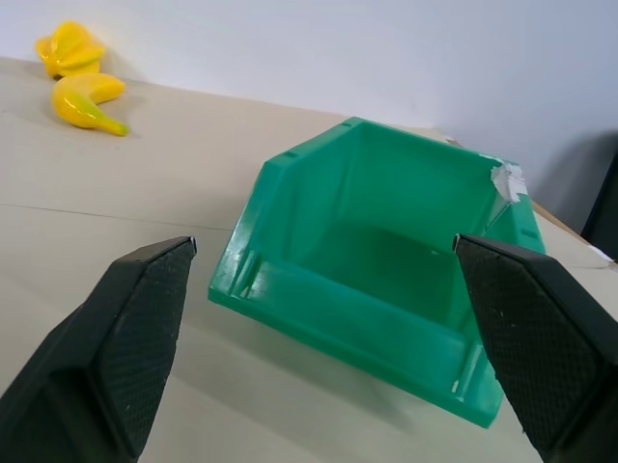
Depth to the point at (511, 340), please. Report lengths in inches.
3.0 in.
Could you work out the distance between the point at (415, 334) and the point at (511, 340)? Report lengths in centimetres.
7.3 cm.
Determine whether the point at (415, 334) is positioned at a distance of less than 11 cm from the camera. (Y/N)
N.
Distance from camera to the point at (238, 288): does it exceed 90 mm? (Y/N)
Y.
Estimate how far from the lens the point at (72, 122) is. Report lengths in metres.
0.403 m.
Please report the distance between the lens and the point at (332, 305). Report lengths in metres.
0.154 m.
